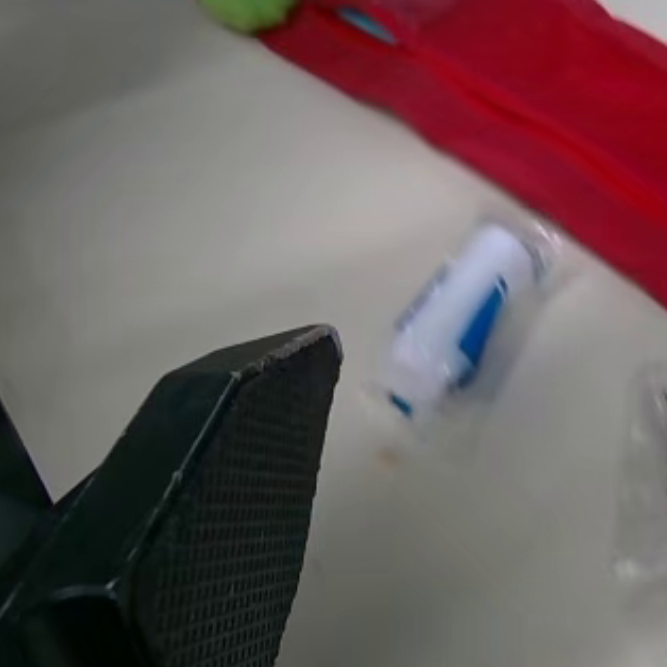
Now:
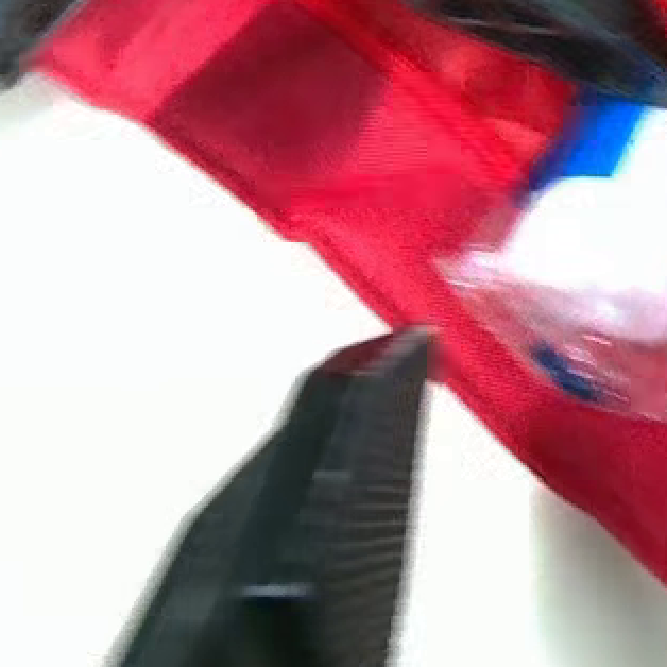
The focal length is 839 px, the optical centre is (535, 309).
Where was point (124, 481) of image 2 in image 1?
[288, 243]
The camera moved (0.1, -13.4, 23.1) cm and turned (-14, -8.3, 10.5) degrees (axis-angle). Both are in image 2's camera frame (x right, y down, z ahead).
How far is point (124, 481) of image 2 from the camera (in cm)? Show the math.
Same point in image 1: (288, 243)
Lens distortion: small
Without the rotation = (288, 243) rotated by (14, 8.3, -10.5) degrees = (381, 72)
Parallax in y = 72 - 481 = -409 px
Pixels from centre = 72 - 309 = -237 px
Depth = (focal length * move down - pixels from centre * move ahead) / parallax = (839 * (-13.4) - (-237) * 23.1) / (-409) = (-11242.6 - (-5474.7)) / (-409) = -5767.9 / (-409) = 14.1 cm
